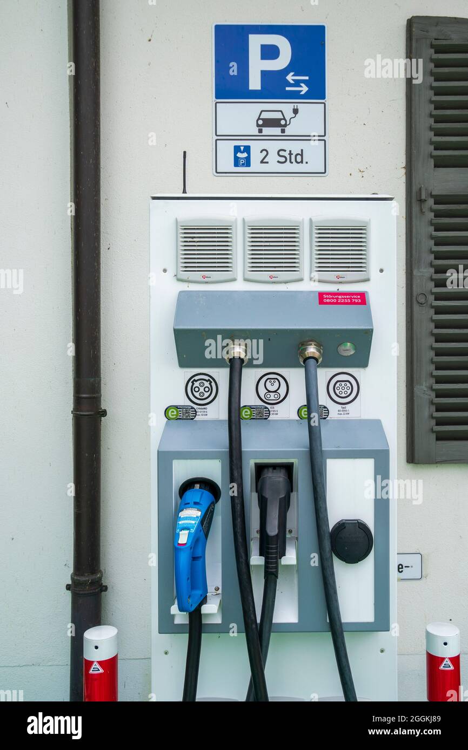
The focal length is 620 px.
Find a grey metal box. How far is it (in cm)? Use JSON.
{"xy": [271, 325], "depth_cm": 190.1}
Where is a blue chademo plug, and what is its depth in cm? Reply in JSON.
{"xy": [193, 540], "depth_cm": 175.8}
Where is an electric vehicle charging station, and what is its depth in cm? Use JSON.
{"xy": [356, 363], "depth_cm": 199.6}
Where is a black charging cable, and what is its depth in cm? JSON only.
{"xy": [240, 530], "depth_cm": 179.3}
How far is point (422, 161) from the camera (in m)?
2.99
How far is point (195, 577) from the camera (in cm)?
178.6
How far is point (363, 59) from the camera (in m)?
2.99
